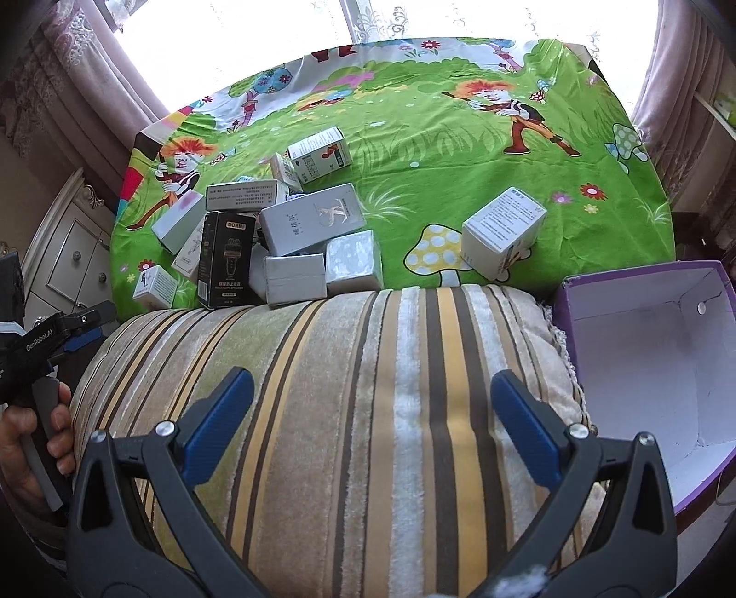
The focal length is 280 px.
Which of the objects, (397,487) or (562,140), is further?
(562,140)

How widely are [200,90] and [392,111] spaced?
63.5 cm

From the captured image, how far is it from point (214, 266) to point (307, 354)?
136 mm

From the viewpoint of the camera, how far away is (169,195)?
16.15 inches

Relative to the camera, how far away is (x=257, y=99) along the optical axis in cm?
52.7

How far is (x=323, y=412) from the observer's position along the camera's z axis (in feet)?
0.362

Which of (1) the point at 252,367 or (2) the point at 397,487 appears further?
(1) the point at 252,367

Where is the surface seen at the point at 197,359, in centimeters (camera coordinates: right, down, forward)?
(-11.2, 4.7, 15.3)

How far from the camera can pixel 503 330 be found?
0.142 m

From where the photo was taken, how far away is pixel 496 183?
10.43 inches

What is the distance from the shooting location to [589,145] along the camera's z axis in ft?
0.866

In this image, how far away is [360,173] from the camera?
31.6 cm

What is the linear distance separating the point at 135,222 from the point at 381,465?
1.756 ft

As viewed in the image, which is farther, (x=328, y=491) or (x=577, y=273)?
(x=577, y=273)

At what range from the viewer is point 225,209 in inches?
8.69

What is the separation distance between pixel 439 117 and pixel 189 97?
74.1cm

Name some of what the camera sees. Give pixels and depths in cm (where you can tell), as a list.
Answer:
- open purple box (652, 354)
- lone white box (501, 232): 19.3 cm
- black box (226, 259): 22.1 cm

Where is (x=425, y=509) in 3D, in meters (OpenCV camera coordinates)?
(0.018, 0.077, 0.074)
